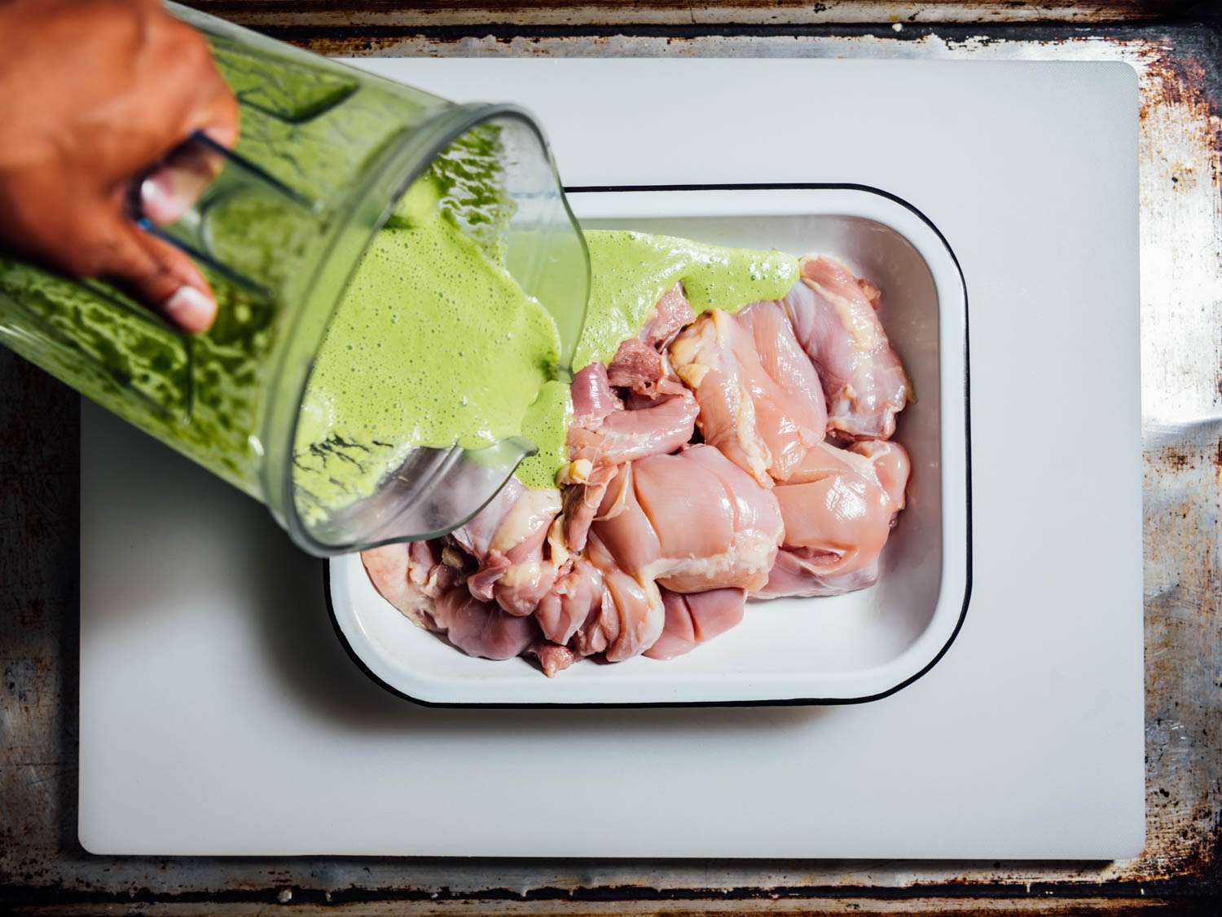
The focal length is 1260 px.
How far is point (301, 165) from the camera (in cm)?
35.8
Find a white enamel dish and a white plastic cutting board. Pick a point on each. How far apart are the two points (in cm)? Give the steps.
White enamel dish: at (776, 626), depth: about 56.2 cm
White plastic cutting board: at (696, 779), depth: about 56.9 cm
Gap across the image: about 7.8 cm
Depth gap = 56.9 - 56.2 = 0.7 cm
Total distance = sqrt(gap across the image^2 + depth gap^2) = sqrt(7.8^2 + 0.7^2) = 7.8 cm
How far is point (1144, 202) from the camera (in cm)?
60.6
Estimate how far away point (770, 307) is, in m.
0.56
